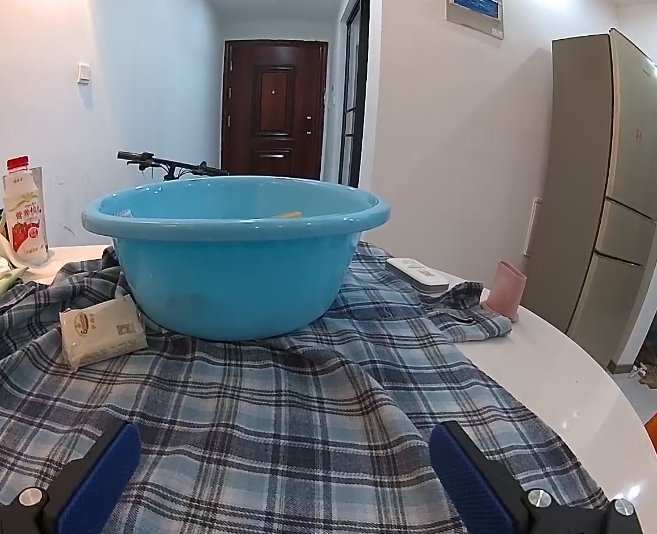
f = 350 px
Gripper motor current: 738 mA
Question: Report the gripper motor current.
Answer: 738 mA

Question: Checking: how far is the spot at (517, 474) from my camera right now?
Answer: 7.2 inches

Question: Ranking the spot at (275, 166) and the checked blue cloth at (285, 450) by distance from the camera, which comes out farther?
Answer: the spot at (275, 166)

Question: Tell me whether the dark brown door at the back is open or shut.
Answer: shut

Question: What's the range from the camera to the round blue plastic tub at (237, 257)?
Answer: 9.2 inches

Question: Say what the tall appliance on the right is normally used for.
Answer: keeping food cold

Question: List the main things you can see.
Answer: blue tub, plaid cloth, table, tissue-like packet, bottle, pink cup, fridge, door, handlebars

